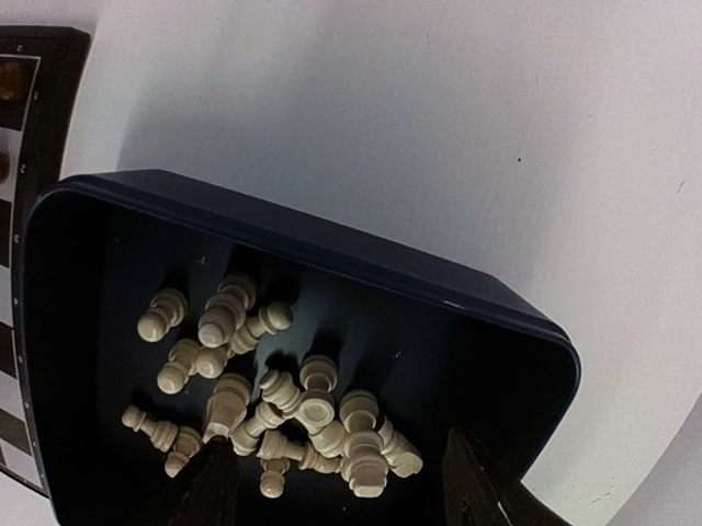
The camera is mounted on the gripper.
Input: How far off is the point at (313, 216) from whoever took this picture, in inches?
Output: The depth is 5.6 inches.
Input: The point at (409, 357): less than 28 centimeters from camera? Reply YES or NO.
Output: YES
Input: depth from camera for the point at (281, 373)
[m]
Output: Approximately 0.155 meters.
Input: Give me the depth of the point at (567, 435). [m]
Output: I'd say 0.184 meters.
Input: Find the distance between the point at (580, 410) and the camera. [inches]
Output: About 7.1 inches from the camera.
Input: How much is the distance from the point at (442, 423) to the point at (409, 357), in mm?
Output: Looks like 44 millimeters.
